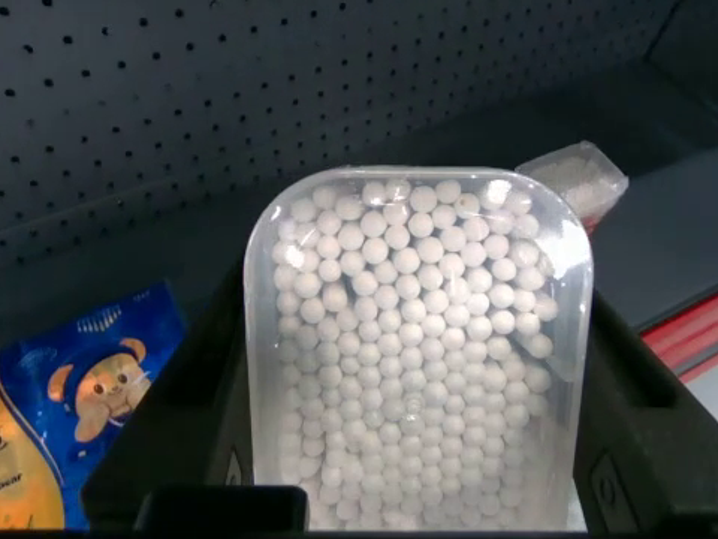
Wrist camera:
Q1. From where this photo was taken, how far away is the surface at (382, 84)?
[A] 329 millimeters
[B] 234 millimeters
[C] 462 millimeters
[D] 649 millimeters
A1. [C] 462 millimeters

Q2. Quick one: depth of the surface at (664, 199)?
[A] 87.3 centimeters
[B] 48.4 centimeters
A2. [B] 48.4 centimeters

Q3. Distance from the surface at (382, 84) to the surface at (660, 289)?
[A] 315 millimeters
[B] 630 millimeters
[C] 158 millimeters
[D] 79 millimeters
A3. [A] 315 millimeters

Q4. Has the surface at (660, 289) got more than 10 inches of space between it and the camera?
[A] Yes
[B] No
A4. [A] Yes

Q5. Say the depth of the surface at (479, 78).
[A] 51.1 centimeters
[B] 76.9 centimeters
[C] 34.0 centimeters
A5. [A] 51.1 centimeters

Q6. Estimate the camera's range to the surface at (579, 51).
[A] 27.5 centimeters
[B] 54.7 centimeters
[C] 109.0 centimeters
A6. [B] 54.7 centimeters

